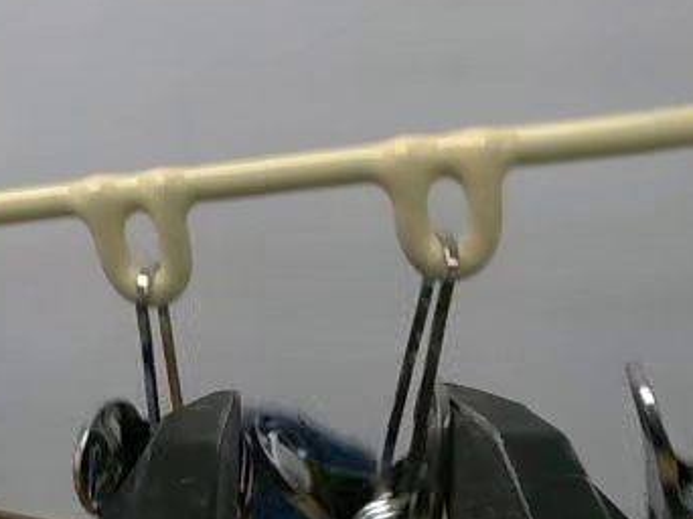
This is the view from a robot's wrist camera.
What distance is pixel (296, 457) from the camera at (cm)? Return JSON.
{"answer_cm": 10.5}

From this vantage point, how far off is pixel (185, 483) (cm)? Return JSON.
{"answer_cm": 7.4}

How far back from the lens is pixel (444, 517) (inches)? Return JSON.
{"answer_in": 4.0}

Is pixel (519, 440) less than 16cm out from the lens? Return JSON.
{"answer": true}

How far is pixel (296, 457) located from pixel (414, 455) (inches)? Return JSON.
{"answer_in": 0.6}

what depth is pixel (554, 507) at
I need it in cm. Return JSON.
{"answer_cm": 7.3}

